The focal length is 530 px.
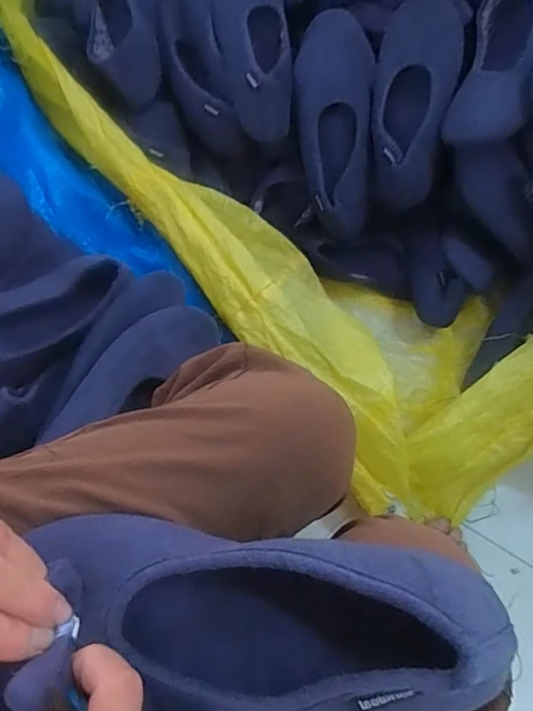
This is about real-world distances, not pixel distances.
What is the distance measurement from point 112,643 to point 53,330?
1.133ft

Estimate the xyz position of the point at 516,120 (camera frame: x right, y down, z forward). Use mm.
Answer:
(308, -289, 687)

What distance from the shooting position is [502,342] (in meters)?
0.743

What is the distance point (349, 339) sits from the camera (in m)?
0.684

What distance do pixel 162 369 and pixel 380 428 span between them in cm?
28.0

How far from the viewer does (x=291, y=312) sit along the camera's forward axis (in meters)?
0.651

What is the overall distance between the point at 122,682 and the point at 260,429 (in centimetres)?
14.5

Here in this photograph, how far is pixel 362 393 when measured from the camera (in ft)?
2.086

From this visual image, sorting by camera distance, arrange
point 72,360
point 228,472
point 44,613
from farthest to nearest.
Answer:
point 72,360
point 228,472
point 44,613

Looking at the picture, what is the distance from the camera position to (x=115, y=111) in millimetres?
779

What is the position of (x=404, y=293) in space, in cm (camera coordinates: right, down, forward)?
(21.2, -9.3, 82.9)

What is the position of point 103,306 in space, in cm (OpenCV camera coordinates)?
(-16.0, -4.7, 51.6)

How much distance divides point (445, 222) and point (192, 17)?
1.464ft

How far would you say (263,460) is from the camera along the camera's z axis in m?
0.294

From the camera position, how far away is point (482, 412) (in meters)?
0.680

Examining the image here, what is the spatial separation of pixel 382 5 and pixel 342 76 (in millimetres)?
132

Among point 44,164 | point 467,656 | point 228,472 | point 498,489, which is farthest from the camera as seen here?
point 498,489

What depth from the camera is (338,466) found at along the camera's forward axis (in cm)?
32.7

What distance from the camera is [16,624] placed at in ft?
0.684

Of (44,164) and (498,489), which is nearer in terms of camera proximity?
(44,164)

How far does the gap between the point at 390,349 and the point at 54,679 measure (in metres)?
0.682

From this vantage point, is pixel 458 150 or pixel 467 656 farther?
pixel 458 150
